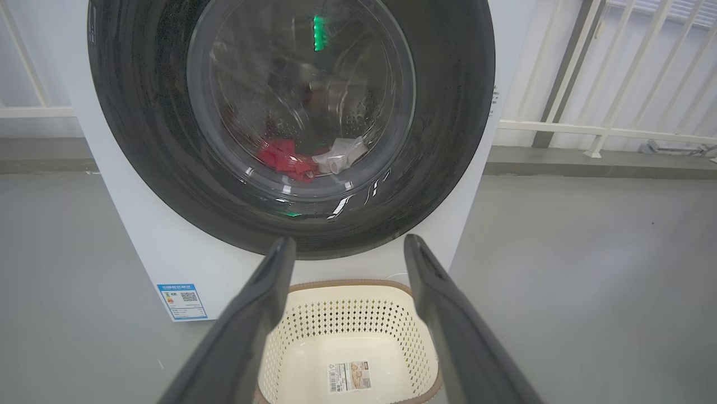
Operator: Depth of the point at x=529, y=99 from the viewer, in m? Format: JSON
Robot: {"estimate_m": 1.302}
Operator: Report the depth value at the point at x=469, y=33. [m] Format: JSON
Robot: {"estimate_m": 0.311}
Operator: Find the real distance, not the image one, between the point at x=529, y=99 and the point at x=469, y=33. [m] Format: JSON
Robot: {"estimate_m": 1.247}
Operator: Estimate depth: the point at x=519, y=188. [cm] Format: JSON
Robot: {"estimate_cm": 118.4}
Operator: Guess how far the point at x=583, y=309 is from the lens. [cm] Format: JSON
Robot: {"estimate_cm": 66.8}
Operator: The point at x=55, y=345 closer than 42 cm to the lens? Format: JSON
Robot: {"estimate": false}
